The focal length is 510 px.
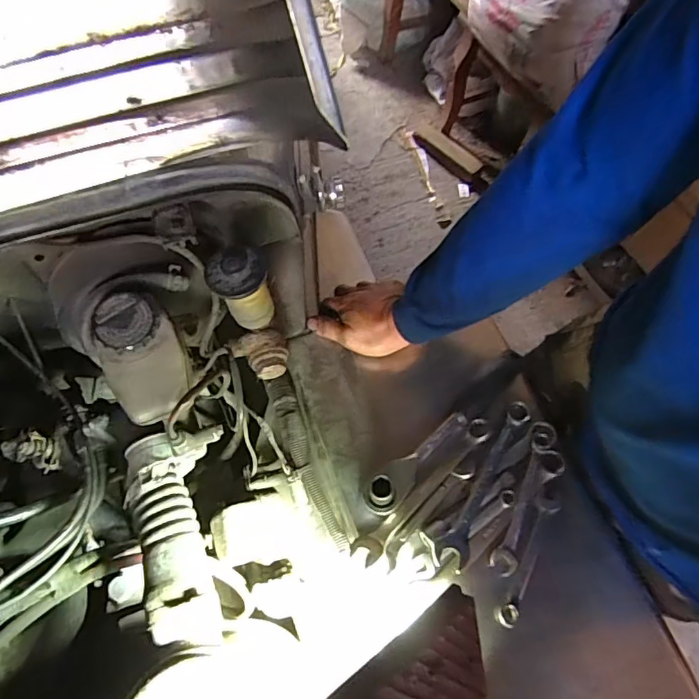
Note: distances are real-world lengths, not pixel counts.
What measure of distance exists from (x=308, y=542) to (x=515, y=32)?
48.56 inches

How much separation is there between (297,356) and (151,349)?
0.588 ft

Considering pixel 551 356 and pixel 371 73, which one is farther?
pixel 371 73

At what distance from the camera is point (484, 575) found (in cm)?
50.8

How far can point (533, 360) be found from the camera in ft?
2.22

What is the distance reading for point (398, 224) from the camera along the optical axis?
1.68 m

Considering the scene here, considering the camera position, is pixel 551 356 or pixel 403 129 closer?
pixel 551 356

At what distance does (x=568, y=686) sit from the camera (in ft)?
1.55

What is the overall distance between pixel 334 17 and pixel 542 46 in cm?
125.2

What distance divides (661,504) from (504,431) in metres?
0.20

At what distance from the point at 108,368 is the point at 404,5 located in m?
1.88

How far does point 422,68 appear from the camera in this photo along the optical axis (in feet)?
6.54

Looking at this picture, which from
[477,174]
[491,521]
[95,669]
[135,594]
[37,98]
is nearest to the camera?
[37,98]

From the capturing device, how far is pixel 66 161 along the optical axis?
1.539 ft

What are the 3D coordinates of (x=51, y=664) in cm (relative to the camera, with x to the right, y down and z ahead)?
(-33.7, 35.7, 57.4)

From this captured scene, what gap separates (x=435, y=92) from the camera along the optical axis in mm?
1935

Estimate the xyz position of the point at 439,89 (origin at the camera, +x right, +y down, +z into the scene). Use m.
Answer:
(0.339, -0.975, 1.904)

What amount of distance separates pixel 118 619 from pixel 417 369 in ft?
1.61

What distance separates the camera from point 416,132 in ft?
6.03

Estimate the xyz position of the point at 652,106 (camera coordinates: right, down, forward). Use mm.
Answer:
(173, -139, 290)

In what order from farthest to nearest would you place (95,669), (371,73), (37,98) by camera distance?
(371,73)
(95,669)
(37,98)

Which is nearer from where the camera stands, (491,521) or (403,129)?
(491,521)

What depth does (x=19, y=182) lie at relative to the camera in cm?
46.8
